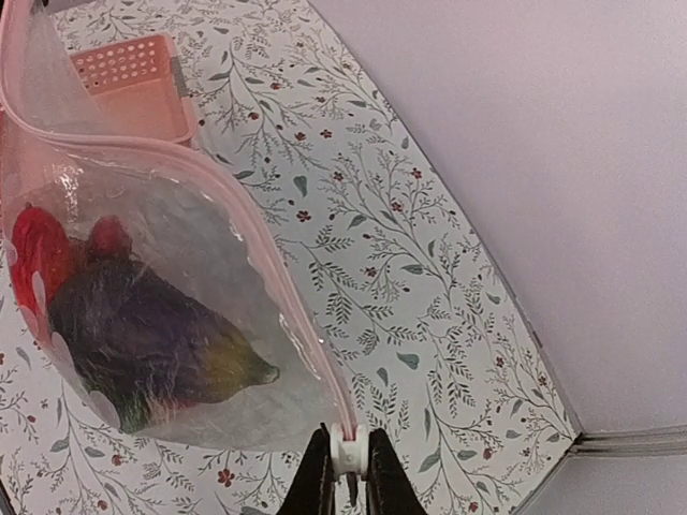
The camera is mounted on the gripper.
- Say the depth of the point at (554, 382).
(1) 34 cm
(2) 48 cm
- 2
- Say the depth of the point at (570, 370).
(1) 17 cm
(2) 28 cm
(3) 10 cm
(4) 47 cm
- 4
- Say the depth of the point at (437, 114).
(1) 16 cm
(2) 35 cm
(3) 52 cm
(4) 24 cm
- 3
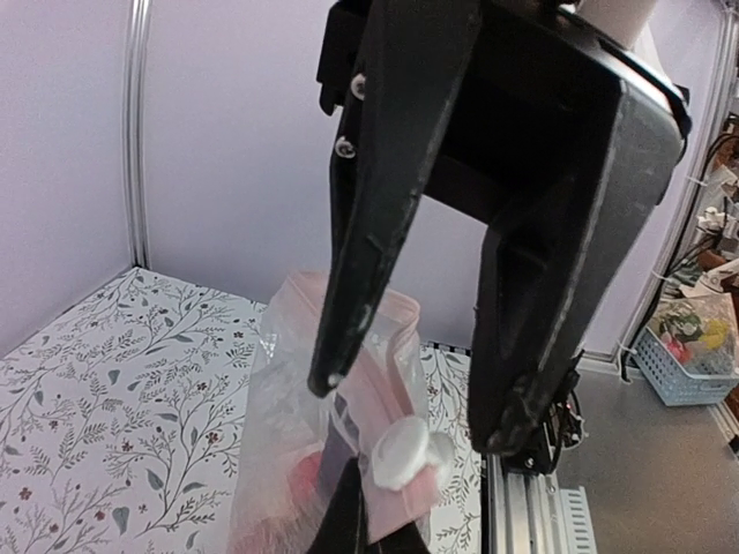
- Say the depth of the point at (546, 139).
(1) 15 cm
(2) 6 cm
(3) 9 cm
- 3
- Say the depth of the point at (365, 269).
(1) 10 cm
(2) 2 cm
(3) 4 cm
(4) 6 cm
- 4
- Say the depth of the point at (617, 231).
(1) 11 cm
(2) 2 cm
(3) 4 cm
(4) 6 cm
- 4
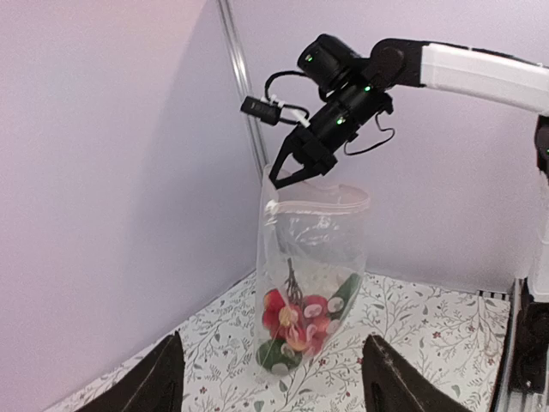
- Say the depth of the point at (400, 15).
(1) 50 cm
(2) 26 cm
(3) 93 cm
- 1
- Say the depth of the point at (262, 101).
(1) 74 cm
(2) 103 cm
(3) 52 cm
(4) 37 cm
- 4
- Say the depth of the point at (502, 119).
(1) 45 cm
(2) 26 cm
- 1
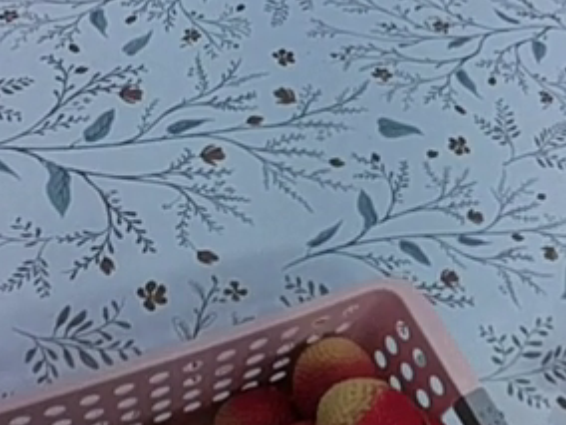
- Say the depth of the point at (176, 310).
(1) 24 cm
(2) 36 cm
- 2
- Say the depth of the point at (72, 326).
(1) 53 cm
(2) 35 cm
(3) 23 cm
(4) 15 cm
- 2
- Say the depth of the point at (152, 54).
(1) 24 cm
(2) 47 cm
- 2
